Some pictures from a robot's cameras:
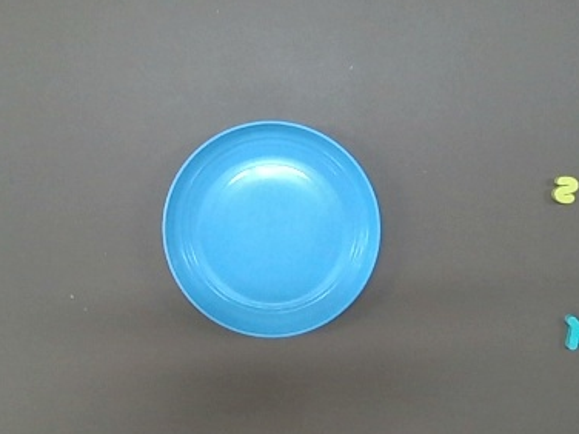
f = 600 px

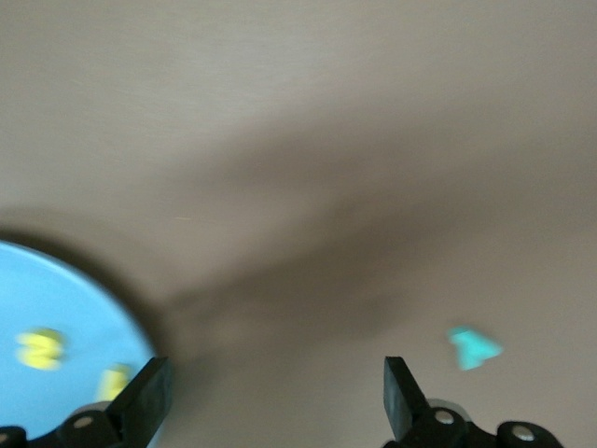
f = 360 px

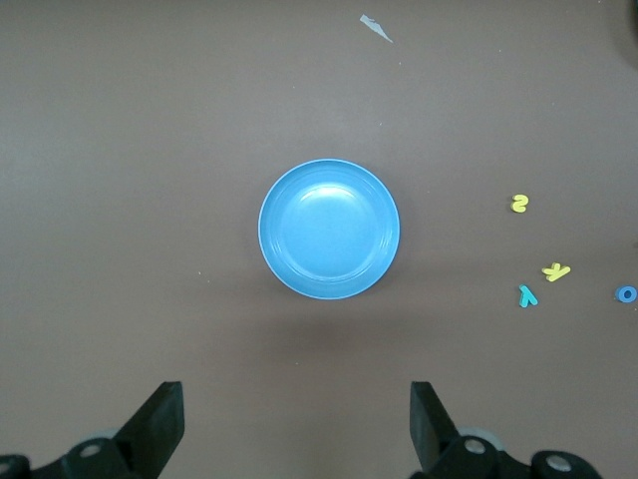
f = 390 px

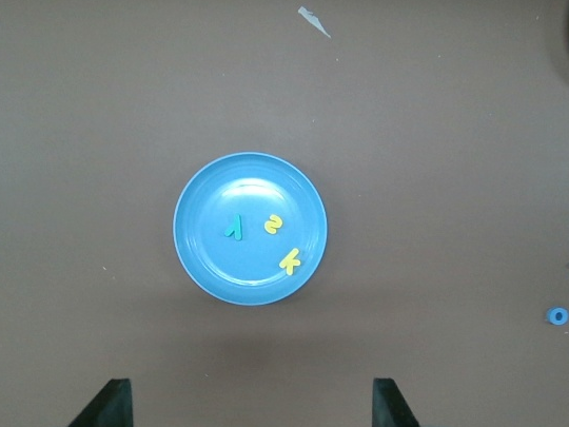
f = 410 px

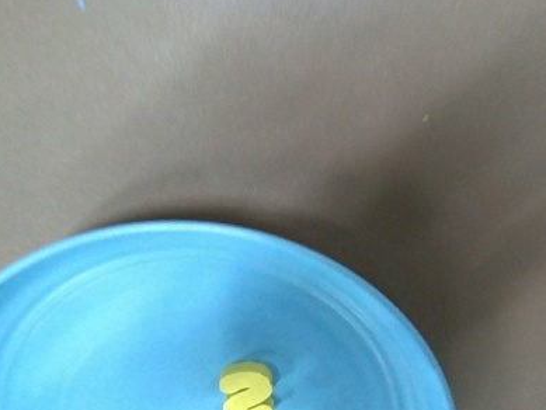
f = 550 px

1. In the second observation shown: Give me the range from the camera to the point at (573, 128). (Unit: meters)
The point at (573, 128) sits about 0.216 metres away.
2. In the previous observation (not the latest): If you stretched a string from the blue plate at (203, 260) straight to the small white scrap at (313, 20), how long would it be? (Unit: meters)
They're about 0.348 metres apart.
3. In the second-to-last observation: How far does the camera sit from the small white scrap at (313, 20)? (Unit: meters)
Maybe 0.547 metres.
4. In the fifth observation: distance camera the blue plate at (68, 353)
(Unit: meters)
It's 0.210 metres away.
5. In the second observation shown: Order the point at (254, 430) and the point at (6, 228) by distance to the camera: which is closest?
The point at (6, 228) is closest.
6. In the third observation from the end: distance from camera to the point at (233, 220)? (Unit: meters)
The point at (233, 220) sits about 0.572 metres away.
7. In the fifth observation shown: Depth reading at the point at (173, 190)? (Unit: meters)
I'd say 0.199 metres.
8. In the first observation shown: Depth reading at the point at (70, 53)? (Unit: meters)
The point at (70, 53) sits about 0.556 metres away.
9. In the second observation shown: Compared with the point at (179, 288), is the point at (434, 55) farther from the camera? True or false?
False
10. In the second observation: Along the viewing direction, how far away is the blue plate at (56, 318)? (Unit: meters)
Somewhere near 0.223 metres.
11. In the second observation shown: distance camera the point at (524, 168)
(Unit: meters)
Roughly 0.221 metres.
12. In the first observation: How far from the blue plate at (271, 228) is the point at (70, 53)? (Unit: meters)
It's about 0.250 metres.
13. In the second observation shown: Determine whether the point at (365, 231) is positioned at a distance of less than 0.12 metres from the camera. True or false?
False
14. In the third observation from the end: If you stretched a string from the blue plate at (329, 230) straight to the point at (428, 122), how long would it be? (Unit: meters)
0.205 metres
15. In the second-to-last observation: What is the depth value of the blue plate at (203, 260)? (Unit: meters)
The camera is 0.539 metres from the blue plate at (203, 260).
